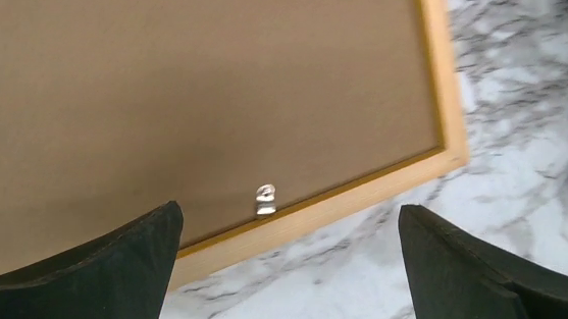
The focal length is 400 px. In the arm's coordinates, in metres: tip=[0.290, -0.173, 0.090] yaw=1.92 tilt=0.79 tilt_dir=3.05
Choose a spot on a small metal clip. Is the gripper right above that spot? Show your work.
Small metal clip: at (264, 196)
Going straight down, the gripper lands at: (247, 179)
Offset right in the picture ≈ 0.009 m
Offset up in the picture ≈ -0.010 m
Picture right, in the arm's axes = (cos(yaw), sin(yaw)) = (cos(1.92), sin(1.92)) = (-0.342, 0.940)
Picture up, in the arm's axes = (-sin(yaw), cos(yaw)) = (-0.940, -0.342)
Move = offset right × picture right + offset up × picture up = 0.009 × (-0.342, 0.940) + (-0.010) × (-0.940, -0.342) = (0.006, 0.012) m
New position = tip + move = (0.290, -0.173) + (0.006, 0.012) = (0.296, -0.161) m
Distance to move = √(0.006² + 0.012²) = 0.013 m
Lined up (within 0.02 m)? 0.013 < 0.02, so yes
